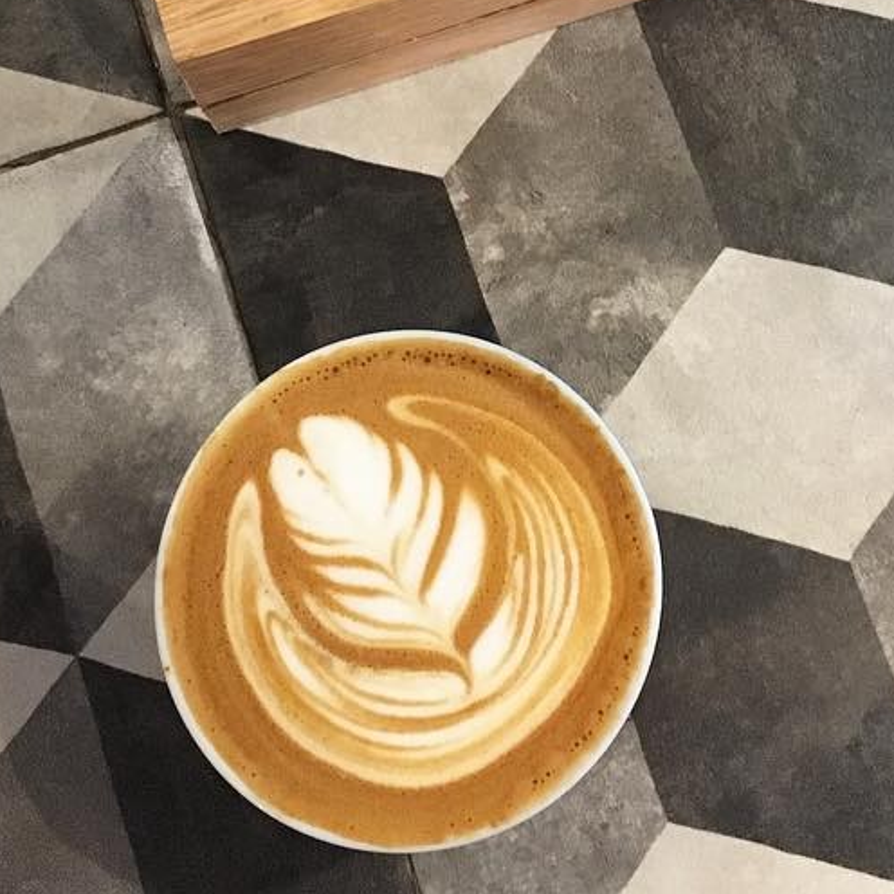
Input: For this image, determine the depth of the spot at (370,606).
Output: 57.1 cm or so.
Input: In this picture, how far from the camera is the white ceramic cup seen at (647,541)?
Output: About 58.0 cm.
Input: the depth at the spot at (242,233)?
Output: Its depth is about 66.7 cm.
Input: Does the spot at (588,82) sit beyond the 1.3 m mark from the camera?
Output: no
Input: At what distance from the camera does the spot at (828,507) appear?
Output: Roughly 66.1 cm from the viewpoint.
